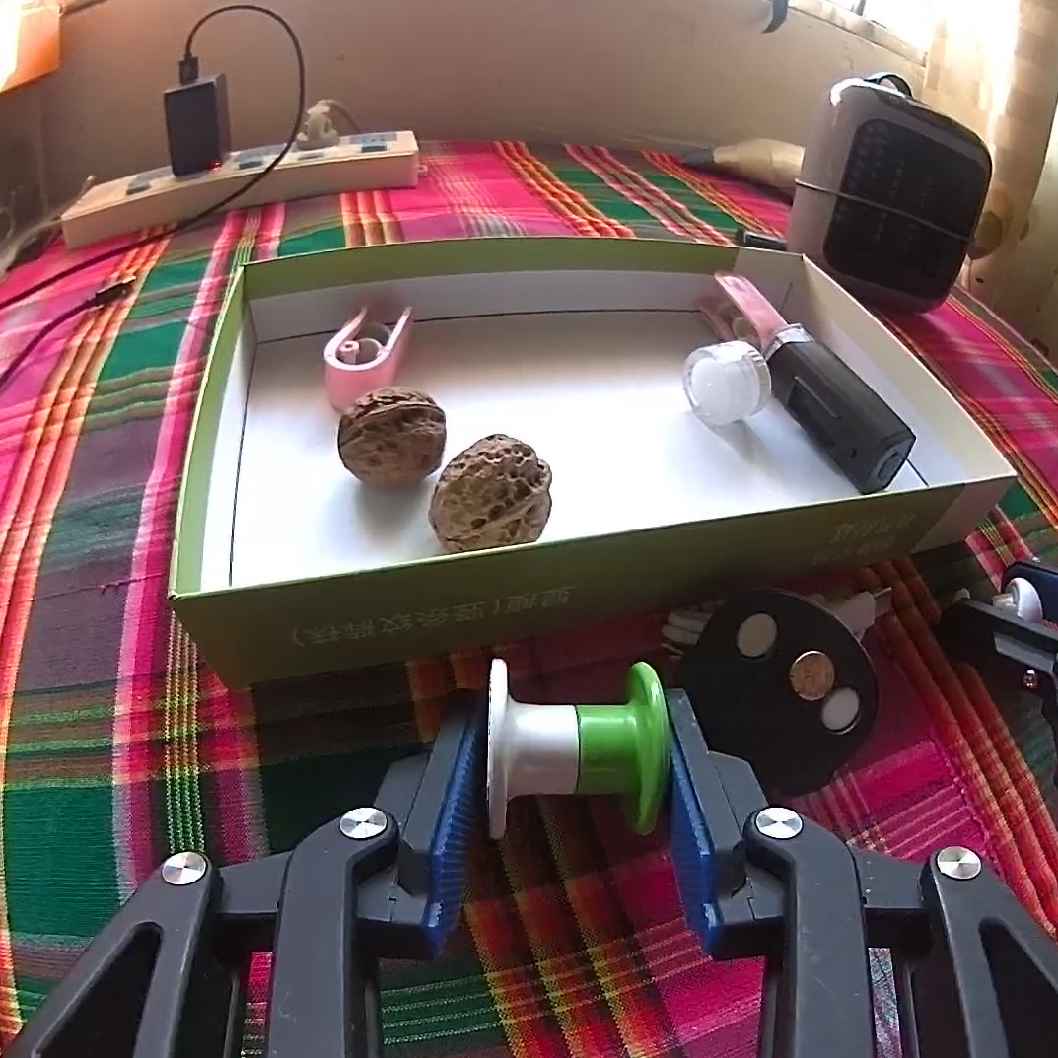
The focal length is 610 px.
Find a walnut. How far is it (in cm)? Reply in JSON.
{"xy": [493, 490], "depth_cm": 13.6}
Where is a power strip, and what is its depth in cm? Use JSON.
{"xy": [372, 161], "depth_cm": 31.4}
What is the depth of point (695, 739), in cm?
9.9
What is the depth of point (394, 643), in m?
0.13
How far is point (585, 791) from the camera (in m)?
0.10
